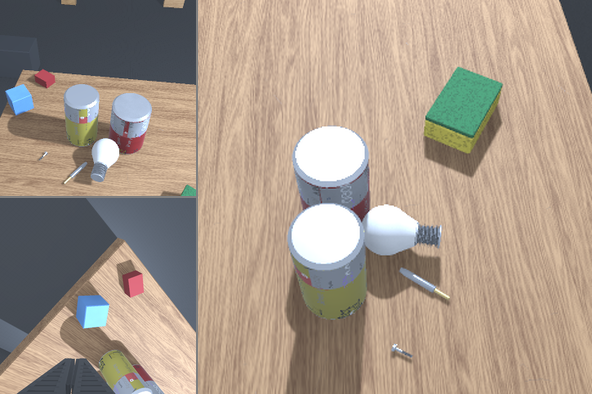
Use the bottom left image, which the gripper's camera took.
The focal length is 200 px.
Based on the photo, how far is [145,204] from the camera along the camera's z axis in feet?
4.117

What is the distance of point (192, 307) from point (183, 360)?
4.527 ft

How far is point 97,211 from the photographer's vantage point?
3.799ft

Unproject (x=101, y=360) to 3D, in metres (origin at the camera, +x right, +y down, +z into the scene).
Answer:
(0.008, 0.146, 0.457)

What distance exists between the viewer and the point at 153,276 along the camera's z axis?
1.515m

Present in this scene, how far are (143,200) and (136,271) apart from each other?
40.10 inches

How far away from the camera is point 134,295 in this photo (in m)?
0.400

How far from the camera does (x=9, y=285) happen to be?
1.132 metres

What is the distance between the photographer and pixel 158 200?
128.1 centimetres

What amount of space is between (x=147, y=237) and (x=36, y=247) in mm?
721

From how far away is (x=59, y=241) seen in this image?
114.3cm

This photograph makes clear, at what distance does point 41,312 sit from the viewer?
1.276 metres

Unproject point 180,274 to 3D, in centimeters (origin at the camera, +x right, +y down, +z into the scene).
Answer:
(65.7, -17.1, 161.7)

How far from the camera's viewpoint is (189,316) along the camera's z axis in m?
1.886

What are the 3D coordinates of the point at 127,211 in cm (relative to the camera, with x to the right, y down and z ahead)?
(18.2, -51.2, 123.0)
